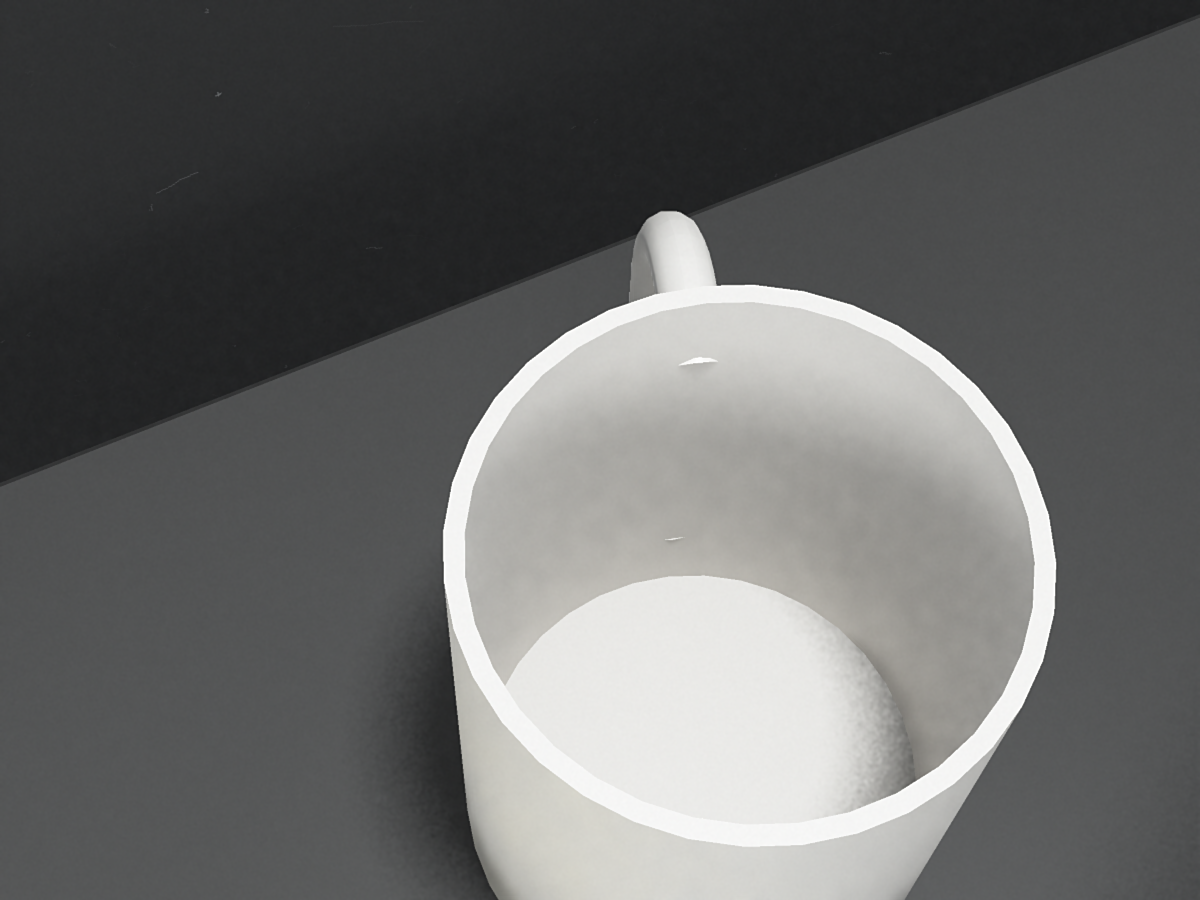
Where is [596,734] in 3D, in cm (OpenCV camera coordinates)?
(-0.1, 5.3, 39.0)

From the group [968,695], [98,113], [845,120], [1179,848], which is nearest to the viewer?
[968,695]

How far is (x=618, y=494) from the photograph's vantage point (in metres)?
0.36

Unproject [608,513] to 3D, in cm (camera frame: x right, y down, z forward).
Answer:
(0.2, 1.1, 37.0)

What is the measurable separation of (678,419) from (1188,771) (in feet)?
0.42

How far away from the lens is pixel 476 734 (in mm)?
308

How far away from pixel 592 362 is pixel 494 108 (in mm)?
207

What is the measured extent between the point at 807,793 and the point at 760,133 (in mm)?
243

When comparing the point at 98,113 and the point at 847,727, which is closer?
the point at 847,727

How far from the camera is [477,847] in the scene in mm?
378

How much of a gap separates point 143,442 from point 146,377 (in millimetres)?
125

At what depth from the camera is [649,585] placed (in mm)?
404

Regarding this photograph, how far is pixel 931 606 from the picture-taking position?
13.99 inches

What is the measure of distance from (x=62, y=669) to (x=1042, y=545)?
0.20 m

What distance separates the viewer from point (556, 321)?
1.427 ft

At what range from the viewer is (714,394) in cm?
33.9

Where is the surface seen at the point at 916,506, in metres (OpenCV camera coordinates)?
(0.052, 0.009, 0.341)

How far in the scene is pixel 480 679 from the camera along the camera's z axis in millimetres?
284

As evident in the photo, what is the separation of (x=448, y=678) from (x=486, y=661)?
0.12 m

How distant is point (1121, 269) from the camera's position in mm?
444

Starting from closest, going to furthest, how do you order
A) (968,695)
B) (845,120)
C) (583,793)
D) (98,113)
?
(583,793) → (968,695) → (98,113) → (845,120)

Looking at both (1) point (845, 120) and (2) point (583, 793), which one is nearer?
(2) point (583, 793)
